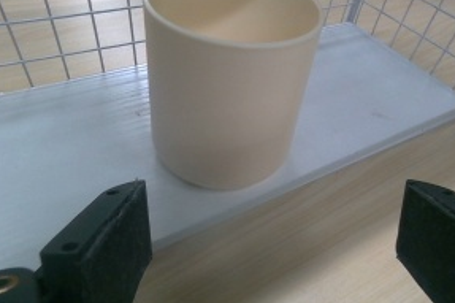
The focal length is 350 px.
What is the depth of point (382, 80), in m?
0.301
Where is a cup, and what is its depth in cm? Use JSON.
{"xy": [252, 30], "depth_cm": 19.9}
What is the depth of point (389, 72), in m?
0.312
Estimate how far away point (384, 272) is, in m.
0.195
